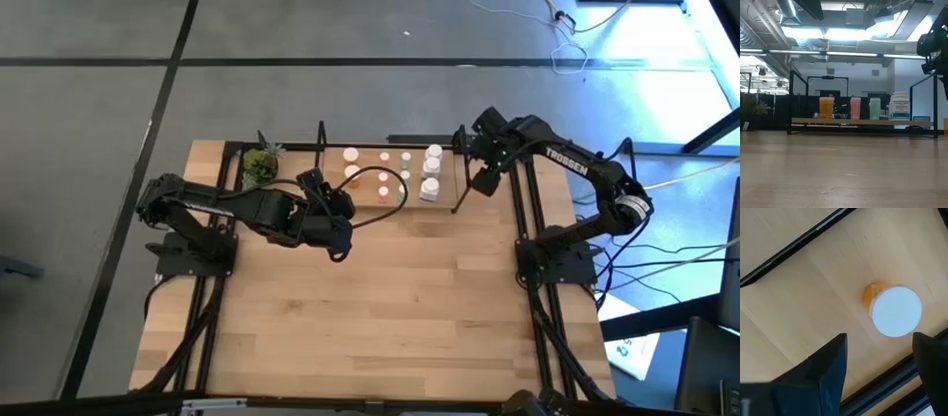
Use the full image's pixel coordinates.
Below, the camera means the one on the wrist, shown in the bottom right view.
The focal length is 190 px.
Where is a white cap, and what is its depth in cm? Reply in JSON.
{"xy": [895, 311], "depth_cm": 15.8}
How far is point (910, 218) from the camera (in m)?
0.206
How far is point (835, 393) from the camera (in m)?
0.078
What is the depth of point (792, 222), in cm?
15.1
